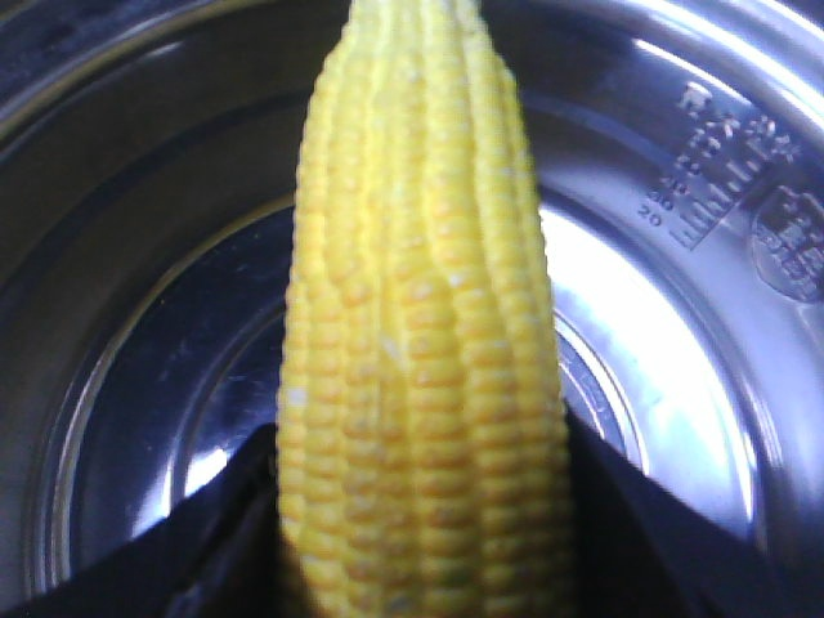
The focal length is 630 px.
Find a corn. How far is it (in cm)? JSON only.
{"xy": [419, 348], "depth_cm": 8.5}
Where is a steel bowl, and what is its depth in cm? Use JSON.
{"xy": [681, 335], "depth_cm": 17.1}
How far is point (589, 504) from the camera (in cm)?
9.8
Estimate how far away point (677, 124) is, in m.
0.15
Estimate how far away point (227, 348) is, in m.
0.19
